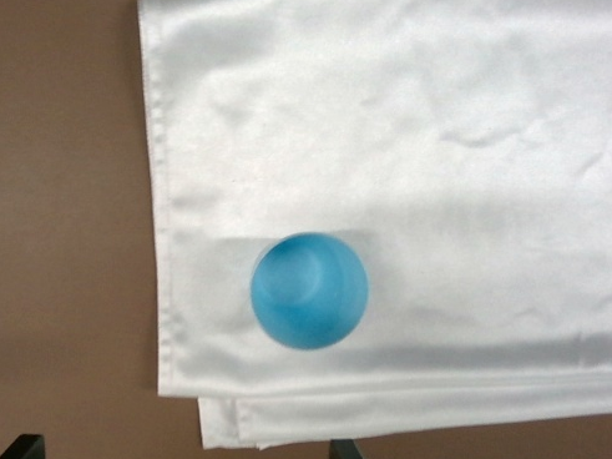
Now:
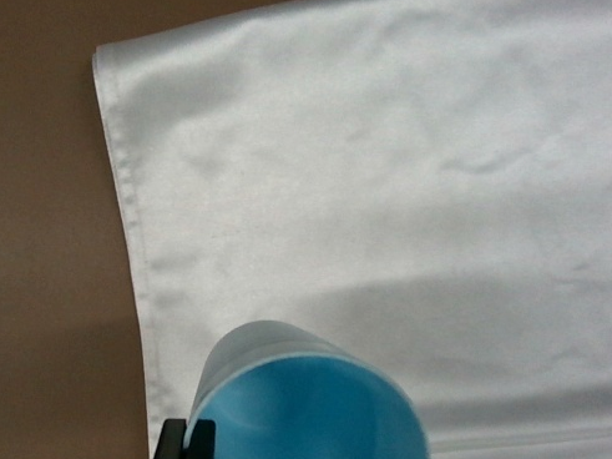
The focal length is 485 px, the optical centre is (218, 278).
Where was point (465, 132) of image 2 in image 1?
[465, 109]
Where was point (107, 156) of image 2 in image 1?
[142, 96]
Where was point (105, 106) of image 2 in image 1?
[147, 47]
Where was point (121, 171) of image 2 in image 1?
[154, 111]
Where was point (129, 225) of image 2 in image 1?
[155, 162]
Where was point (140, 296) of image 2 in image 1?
[160, 230]
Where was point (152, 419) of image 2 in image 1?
[163, 343]
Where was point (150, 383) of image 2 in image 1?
[162, 311]
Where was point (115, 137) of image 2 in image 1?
[152, 78]
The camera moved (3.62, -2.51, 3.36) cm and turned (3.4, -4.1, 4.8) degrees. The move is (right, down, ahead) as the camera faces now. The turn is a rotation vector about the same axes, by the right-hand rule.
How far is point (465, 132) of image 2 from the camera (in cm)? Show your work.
Match in image 1: (465, 109)
Lens distortion: small
Without the rotation = (465, 109) rotated by (-3.4, 4.1, -4.8) degrees = (490, 113)
Parallax in x = 490 - 465 = 25 px
Pixels from centre = 490 - 218 = 272 px
Depth = (focal length · move right - pixels from centre · move ahead) / parallax = (485 · 3.62 - 272 · 3.36) / 25 = (1755.7 - 913.92) / 25 = 841.78 / 25 = 33.7 cm
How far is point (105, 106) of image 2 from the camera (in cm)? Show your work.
Match in image 1: (147, 47)
Lens distortion: small
Without the rotation = (147, 47) rotated by (-3.4, 4.1, -4.8) degrees = (166, 88)
Parallax in x = 166 - 105 = 61 px
Pixels from centre = 166 - 218 = -52 px
Depth = (focal length · move right - pixels from centre · move ahead) / parallax = (485 · 3.62 - (-52) · 3.36) / 61 = (1755.7 - (-174.72)) / 61 = 1930.42 / 61 = 31.6 cm
